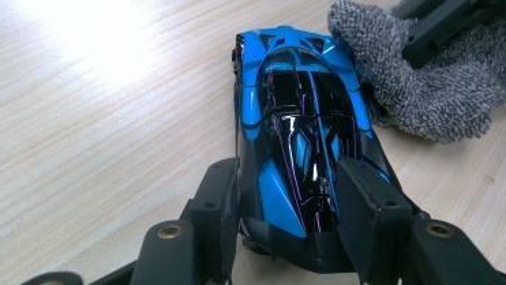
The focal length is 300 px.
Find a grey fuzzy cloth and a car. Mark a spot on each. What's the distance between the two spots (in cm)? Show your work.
Grey fuzzy cloth: at (438, 98), depth ≈ 15.1 cm
Car: at (302, 119), depth ≈ 10.7 cm
Difference across the image ≈ 7.9 cm
Depth difference = 15.1 - 10.7 = 4.4 cm
Distance = √(difference across the image² + depth difference²) = √(7.9² + 4.4²) = 9.0 cm
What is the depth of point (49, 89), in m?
0.162
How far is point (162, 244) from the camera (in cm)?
6.4
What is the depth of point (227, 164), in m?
0.095
